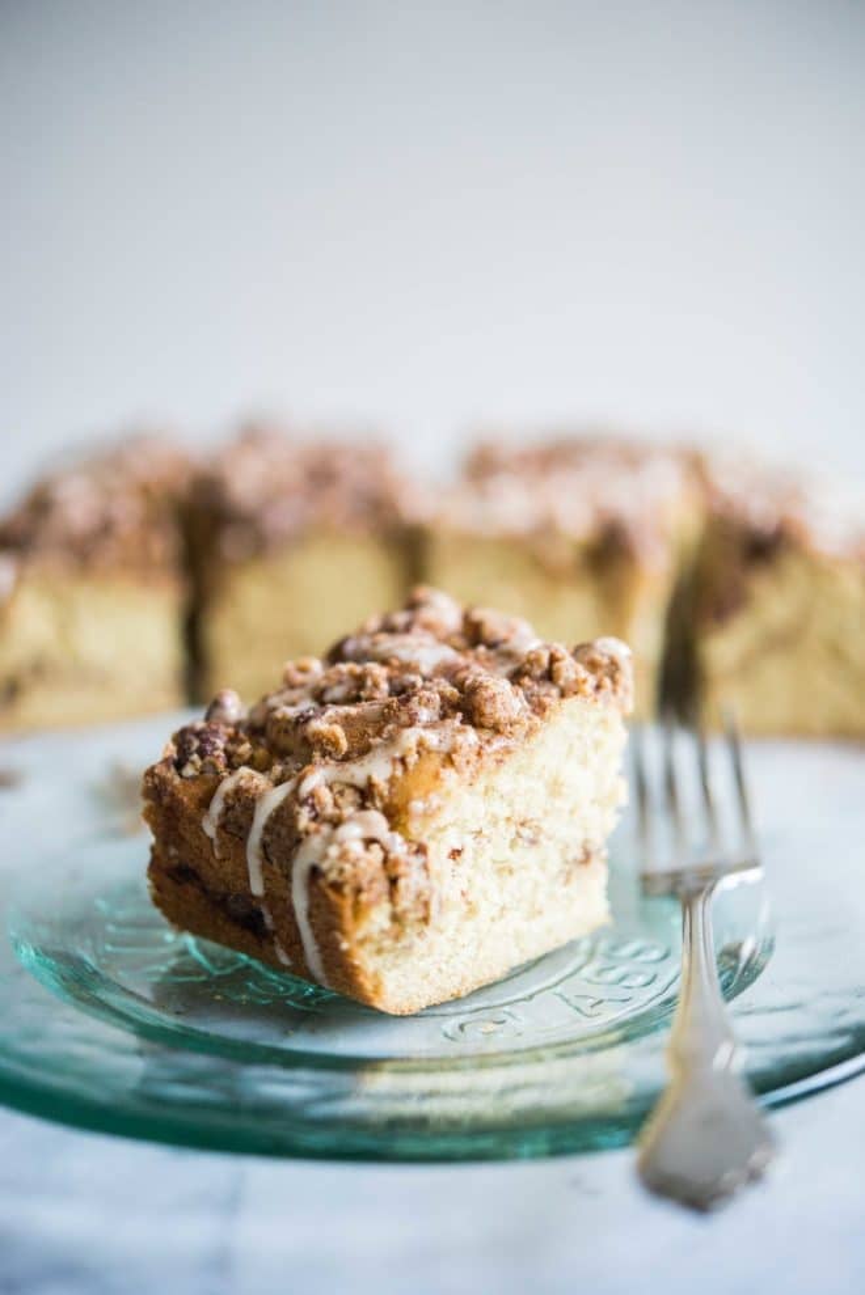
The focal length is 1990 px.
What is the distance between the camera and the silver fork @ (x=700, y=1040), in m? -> roughly 0.409 m
